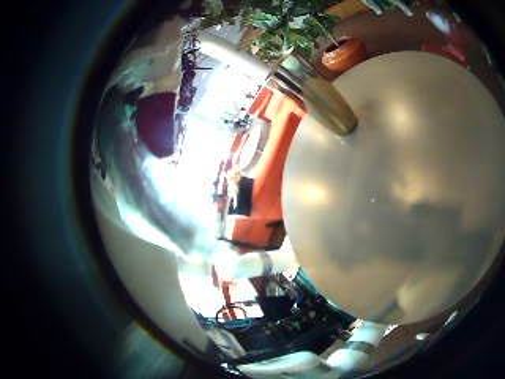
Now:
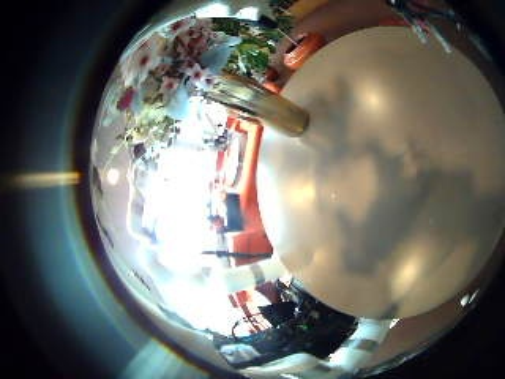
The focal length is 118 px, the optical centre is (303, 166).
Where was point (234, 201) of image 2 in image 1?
[247, 185]
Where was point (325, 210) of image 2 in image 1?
[359, 212]
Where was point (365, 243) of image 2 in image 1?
[391, 247]
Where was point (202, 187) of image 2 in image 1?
[213, 164]
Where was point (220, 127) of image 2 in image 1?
[242, 110]
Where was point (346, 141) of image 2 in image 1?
[391, 152]
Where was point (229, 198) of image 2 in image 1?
[243, 181]
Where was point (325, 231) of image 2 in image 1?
[355, 231]
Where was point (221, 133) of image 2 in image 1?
[243, 117]
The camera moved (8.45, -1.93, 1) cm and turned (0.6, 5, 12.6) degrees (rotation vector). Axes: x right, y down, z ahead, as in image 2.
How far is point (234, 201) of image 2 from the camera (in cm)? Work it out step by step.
In image 1: (247, 185)
Lens distortion: too large to triangulate
Depth by eye ≈ 100.2 cm
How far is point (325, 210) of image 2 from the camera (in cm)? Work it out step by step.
In image 1: (359, 212)
Lens distortion: too large to triangulate
Depth by eye ≈ 26.5 cm
